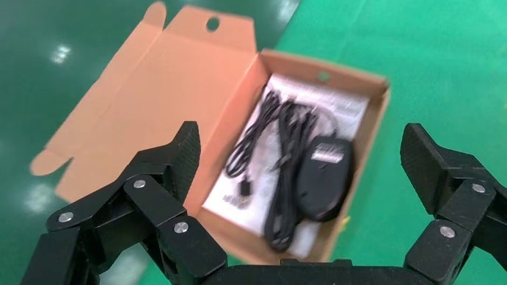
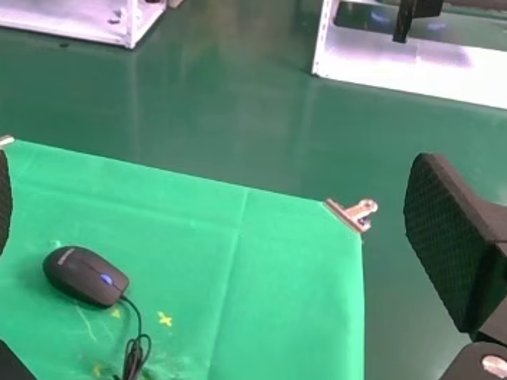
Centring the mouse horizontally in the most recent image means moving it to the right.
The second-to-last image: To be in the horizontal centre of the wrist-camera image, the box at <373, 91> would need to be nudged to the left.
